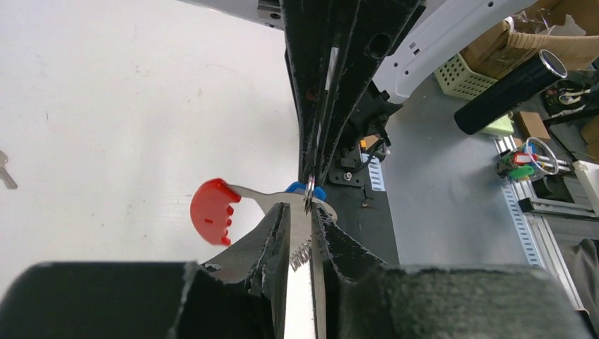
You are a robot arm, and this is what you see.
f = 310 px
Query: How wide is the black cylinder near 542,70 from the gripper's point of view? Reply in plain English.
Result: The real-world width of the black cylinder near 542,70 is close to 6.6 centimeters.
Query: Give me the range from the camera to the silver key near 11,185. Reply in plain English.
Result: From the lens, the silver key near 11,185 is about 33.4 centimeters away.
